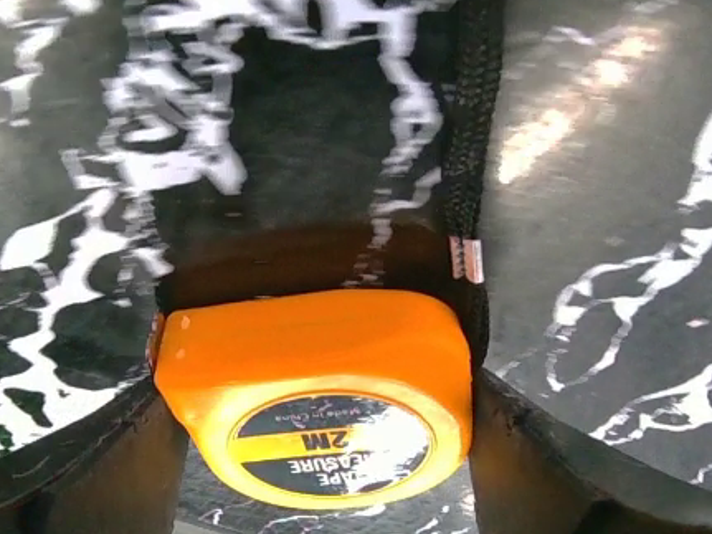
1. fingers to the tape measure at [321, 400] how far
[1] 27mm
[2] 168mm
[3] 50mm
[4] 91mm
[1]
